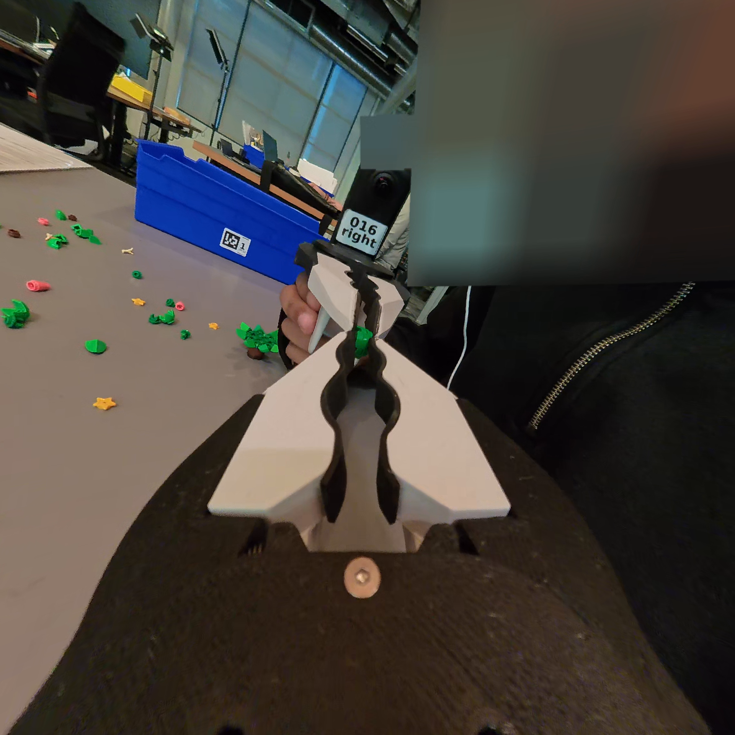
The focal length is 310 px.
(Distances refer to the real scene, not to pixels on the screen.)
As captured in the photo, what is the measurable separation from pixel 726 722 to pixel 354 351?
19.5 centimetres

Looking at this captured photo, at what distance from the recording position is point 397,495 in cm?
7.1

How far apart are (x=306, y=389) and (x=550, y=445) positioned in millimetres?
173

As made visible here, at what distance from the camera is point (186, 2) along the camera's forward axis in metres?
4.745

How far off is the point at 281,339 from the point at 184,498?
22.9cm

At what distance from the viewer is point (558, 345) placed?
0.210m

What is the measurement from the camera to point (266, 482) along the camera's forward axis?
69mm

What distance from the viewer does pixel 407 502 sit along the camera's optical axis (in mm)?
70

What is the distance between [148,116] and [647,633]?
4.456 meters

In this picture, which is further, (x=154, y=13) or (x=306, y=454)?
(x=154, y=13)

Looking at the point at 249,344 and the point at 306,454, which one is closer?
the point at 306,454

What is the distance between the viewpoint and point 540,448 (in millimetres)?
204

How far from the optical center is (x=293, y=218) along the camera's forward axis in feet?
2.178

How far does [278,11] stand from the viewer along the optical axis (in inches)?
180.03

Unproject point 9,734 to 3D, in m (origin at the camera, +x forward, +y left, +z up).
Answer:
(0.039, 0.045, -0.046)

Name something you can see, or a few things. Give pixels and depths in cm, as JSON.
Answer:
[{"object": "table", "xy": [79, 477], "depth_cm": 14.9}, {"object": "blue plastic bin", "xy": [199, 206], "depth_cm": 45.3}, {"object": "black zip-up jacket", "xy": [596, 397], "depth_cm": 18.1}]

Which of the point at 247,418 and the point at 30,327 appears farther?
the point at 30,327

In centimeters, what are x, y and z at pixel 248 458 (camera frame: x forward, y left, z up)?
(7.5, 2.9, -2.2)
